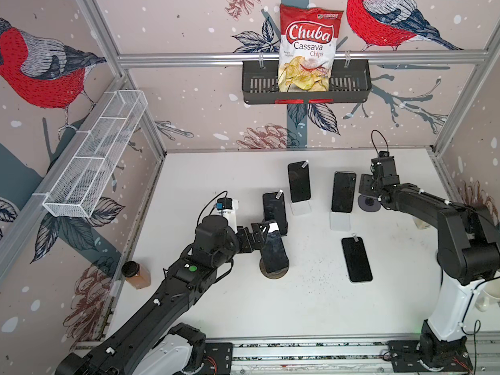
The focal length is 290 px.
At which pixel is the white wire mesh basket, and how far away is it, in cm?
(116, 124), 89.0 cm
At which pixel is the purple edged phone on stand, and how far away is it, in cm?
(275, 208), 93.3 cm
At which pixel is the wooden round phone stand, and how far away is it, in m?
(274, 274), 0.865 m
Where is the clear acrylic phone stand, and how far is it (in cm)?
(339, 221), 100.8 cm
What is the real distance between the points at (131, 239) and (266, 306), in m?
0.549
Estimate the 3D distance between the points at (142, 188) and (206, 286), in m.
0.711
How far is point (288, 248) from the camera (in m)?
0.950
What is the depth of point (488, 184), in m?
0.975
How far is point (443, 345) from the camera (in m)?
0.633
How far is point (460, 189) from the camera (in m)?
1.129
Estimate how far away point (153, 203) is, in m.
1.077
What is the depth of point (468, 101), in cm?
106.0
